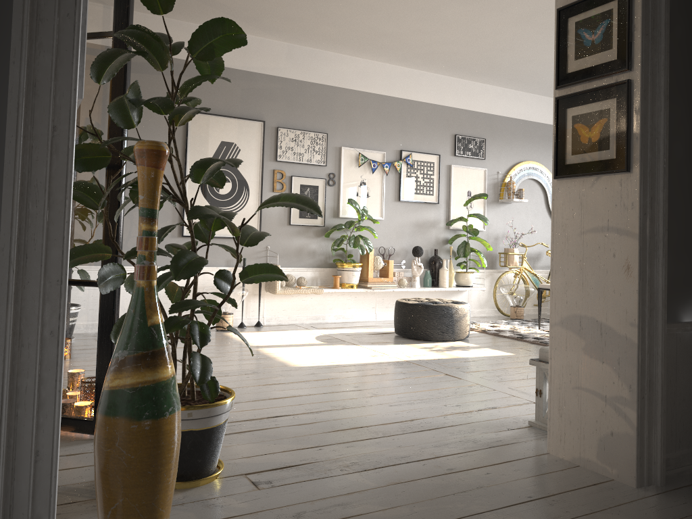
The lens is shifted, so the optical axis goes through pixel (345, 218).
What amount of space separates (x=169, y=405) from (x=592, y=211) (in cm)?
179

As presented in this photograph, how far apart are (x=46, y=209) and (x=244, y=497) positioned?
126 centimetres

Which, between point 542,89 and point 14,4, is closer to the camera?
point 14,4

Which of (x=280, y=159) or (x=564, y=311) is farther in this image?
(x=280, y=159)

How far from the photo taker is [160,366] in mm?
1522

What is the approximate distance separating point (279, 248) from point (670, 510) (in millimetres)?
4695

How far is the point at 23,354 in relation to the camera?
1.24 meters

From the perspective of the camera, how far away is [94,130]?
2197mm

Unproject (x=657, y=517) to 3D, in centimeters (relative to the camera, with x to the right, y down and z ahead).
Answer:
(103, 99, 198)

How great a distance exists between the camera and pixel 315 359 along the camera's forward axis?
4.47m

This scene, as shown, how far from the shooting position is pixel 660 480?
7.33ft

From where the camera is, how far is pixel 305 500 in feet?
6.61

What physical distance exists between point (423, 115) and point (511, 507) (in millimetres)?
5724

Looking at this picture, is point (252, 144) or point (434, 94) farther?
point (434, 94)

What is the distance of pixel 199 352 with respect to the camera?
2.10 meters

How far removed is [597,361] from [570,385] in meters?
0.18

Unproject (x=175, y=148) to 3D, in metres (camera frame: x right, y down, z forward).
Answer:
(-0.63, -0.26, 2.21)

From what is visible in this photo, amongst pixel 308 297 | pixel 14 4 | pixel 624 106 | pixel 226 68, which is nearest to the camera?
pixel 14 4

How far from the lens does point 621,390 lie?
2279 mm

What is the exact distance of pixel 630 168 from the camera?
7.51 feet

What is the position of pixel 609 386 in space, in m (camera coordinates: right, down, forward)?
(1.03, 0.65, 2.32)

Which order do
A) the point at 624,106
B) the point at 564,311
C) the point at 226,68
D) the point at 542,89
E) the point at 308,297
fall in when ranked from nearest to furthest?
the point at 624,106
the point at 564,311
the point at 226,68
the point at 308,297
the point at 542,89

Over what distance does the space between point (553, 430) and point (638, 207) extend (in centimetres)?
101
